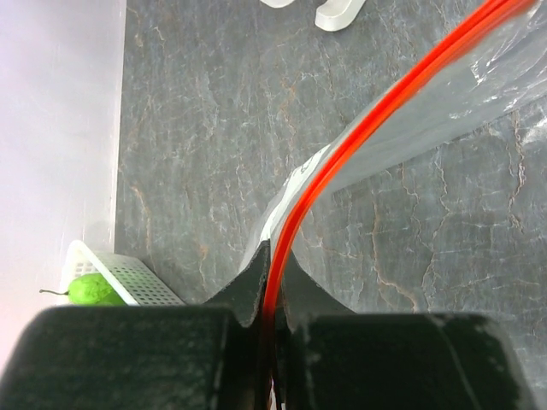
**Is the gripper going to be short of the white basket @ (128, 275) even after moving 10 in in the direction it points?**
No

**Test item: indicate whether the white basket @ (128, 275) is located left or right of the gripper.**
Left

